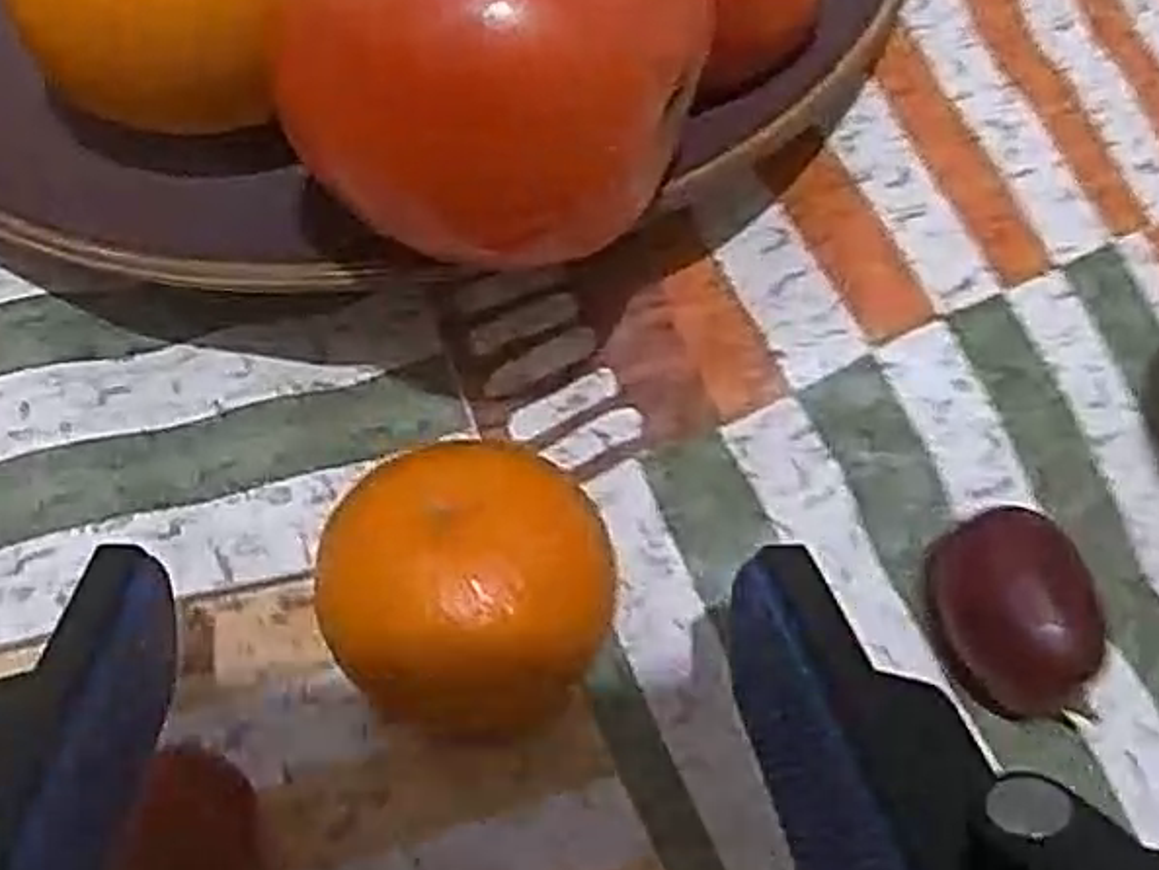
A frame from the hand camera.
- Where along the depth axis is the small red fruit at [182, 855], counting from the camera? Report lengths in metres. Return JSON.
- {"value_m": 0.118}
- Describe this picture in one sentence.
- A gripper's two dark fingers are on either side of a small orange citrus fruit on a striped, patterned cloth, with a dark red grape-like fruit to the right and a plate of larger fruit above.
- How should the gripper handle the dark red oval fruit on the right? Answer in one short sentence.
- Grip it lightly around its sides so that it doesn't get squashed or roll away.
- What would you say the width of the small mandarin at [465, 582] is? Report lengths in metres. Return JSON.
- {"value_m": 0.034}
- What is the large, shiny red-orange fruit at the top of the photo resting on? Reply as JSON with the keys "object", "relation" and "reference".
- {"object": "large red-orange fruit", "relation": "on", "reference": "plate"}
